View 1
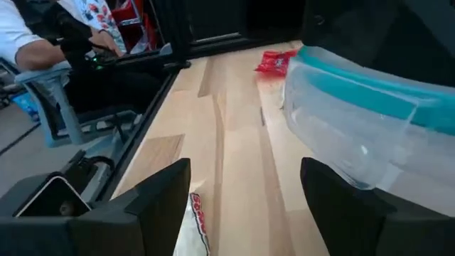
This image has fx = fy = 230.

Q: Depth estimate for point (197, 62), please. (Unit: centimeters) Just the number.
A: 53.0
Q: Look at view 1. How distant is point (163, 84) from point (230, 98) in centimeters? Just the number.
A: 16.9
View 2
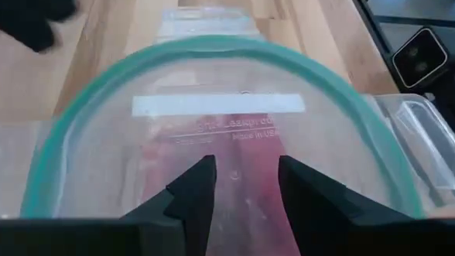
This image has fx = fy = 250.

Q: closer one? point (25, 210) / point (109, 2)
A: point (25, 210)
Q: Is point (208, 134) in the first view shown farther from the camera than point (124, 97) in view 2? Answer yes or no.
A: Yes.
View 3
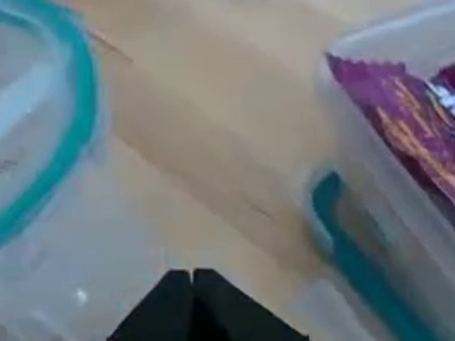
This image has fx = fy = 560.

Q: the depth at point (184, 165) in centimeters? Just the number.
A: 23.9
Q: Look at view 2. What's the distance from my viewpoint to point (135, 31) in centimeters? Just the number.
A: 22.9
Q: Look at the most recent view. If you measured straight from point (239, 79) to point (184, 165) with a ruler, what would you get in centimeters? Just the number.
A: 5.7
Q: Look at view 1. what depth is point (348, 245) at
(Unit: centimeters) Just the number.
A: 7.3
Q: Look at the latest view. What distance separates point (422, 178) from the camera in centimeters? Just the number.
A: 15.3
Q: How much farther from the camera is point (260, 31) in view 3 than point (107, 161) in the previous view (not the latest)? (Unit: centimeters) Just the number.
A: 12.0
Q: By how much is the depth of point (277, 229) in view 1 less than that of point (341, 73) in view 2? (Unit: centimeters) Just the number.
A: 9.2
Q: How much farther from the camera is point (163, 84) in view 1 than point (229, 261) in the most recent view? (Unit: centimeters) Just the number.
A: 23.8
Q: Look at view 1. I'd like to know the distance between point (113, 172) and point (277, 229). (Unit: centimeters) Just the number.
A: 17.4
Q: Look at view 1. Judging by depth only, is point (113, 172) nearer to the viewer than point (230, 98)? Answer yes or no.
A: Yes.
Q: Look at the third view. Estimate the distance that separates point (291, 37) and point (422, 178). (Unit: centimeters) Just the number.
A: 15.4
